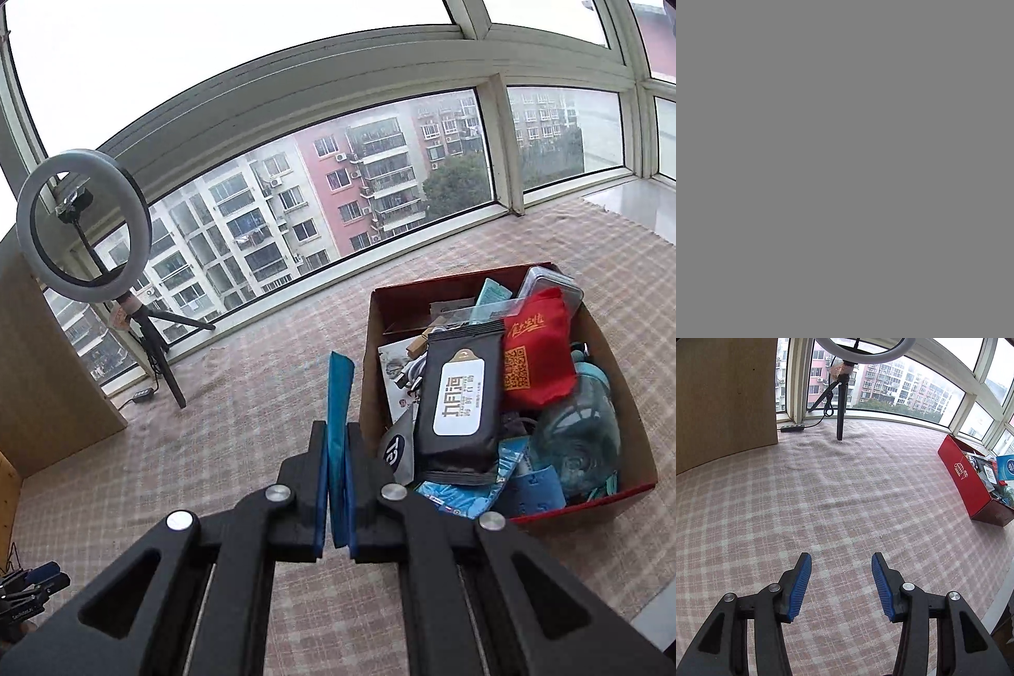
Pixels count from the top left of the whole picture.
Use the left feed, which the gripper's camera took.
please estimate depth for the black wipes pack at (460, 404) ~242 mm.
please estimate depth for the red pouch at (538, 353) ~221 mm.
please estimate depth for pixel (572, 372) ~207 mm.
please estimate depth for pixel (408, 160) ~562 mm.
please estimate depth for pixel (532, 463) ~200 mm.
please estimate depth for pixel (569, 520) ~168 mm.
